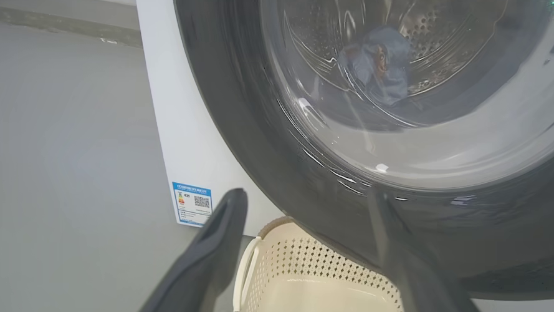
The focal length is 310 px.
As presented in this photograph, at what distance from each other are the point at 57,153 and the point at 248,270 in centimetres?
57.6

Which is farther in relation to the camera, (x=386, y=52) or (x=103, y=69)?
(x=103, y=69)

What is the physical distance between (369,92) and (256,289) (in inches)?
13.26

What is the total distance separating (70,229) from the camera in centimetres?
59.5

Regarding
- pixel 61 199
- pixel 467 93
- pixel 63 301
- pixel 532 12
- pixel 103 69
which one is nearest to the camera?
pixel 532 12

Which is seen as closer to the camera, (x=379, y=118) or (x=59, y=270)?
(x=379, y=118)

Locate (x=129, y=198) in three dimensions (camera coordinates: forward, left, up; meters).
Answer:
(0.658, 0.296, -0.085)

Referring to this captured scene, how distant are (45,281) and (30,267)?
4.2 cm

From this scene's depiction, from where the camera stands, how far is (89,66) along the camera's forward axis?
984mm

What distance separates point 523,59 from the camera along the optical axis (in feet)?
1.03

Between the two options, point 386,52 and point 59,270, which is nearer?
point 386,52

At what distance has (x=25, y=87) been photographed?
90.0 centimetres

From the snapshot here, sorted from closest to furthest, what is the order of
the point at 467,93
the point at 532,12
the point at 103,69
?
the point at 532,12, the point at 467,93, the point at 103,69

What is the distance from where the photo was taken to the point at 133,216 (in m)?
0.63

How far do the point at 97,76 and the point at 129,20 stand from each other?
0.785ft

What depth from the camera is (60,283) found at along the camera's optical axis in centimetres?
52.1

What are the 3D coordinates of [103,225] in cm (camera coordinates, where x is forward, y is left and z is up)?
(60.7, 31.9, -12.9)

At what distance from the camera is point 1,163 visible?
0.70m

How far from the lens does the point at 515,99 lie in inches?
13.32

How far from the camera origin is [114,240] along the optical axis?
1.916ft

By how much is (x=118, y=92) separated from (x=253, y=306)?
28.44 inches

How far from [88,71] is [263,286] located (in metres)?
0.85

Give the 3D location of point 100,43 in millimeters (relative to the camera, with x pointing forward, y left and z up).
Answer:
(1118, 623, 399)
